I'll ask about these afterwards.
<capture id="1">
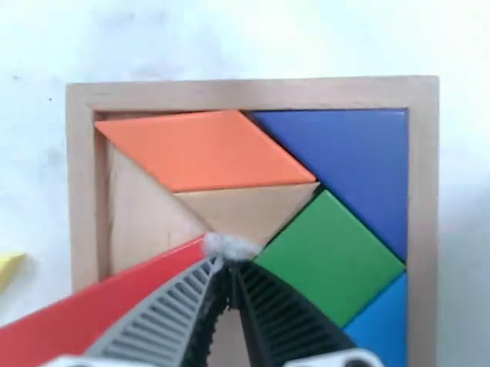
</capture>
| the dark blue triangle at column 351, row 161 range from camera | 10.8 cm. |
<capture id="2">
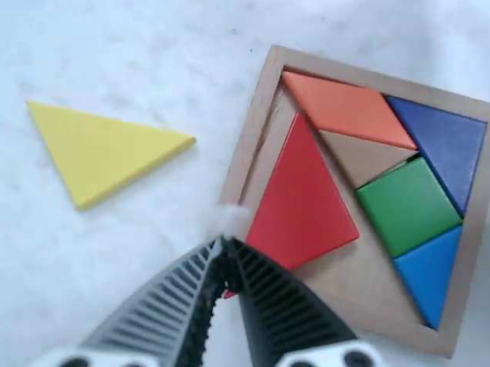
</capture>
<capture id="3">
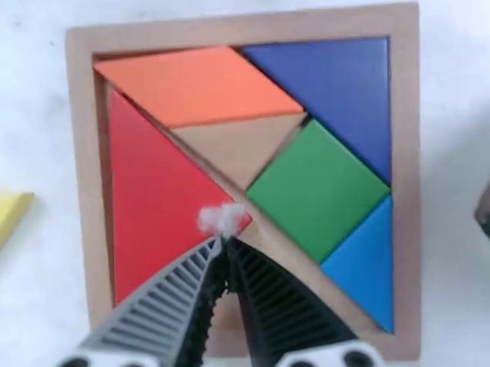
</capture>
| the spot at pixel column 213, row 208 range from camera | 12.5 cm. |
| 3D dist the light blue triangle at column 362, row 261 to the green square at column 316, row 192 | 2.9 cm. |
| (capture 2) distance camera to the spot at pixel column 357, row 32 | 18.1 cm. |
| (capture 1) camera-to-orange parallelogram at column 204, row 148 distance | 11.3 cm. |
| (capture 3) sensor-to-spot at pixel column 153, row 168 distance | 12.7 cm. |
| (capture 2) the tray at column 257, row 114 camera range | 17.8 cm. |
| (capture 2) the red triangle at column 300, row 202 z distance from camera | 16.4 cm. |
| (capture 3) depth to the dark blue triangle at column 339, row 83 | 11.5 cm. |
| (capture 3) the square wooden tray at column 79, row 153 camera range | 13.5 cm. |
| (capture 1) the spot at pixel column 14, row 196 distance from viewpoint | 13.0 cm. |
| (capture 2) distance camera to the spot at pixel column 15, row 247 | 18.5 cm. |
